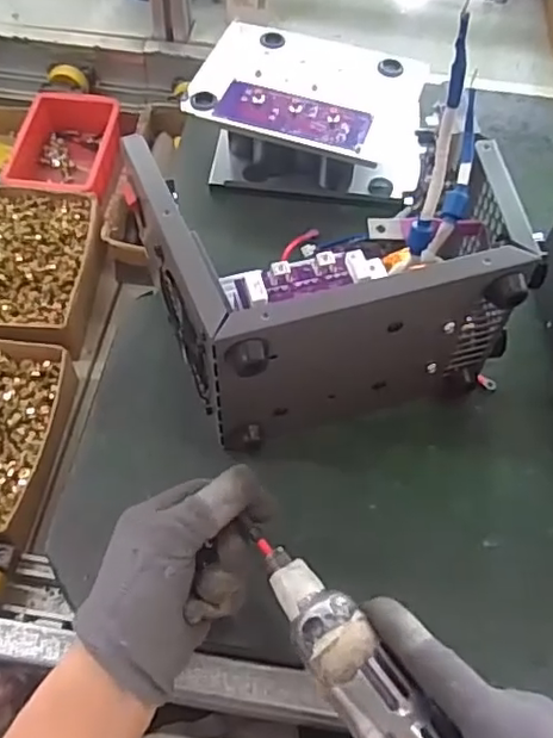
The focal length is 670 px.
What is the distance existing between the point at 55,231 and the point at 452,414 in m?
0.41

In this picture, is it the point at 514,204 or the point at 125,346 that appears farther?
the point at 125,346

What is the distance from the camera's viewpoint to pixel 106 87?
78.6cm

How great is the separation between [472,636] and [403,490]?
10.2 centimetres

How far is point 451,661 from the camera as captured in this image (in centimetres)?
32.1

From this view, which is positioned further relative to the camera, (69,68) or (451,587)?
(69,68)

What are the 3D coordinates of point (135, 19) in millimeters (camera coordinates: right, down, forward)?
(-175, -432, 802)

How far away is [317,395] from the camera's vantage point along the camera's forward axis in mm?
469

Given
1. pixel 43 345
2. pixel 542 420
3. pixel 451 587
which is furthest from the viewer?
pixel 43 345

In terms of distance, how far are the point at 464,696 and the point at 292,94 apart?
0.49 metres

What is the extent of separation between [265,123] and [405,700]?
459 millimetres

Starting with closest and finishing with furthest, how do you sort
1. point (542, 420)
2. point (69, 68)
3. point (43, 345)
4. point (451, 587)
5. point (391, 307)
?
point (391, 307) → point (451, 587) → point (542, 420) → point (43, 345) → point (69, 68)

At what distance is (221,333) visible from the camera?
0.38 meters

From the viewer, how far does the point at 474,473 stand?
0.50 meters

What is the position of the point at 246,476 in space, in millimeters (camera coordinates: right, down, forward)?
(-17, 60, 377)

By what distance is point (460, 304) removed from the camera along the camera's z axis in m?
0.42

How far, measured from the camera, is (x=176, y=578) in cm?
36.0

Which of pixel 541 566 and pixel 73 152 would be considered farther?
pixel 73 152

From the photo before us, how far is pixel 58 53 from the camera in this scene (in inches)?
30.15

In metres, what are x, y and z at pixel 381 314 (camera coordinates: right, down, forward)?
(0.065, -0.034, 0.413)

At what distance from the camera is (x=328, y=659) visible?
1.096ft

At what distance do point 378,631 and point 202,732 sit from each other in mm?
279

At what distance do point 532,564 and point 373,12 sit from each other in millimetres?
694
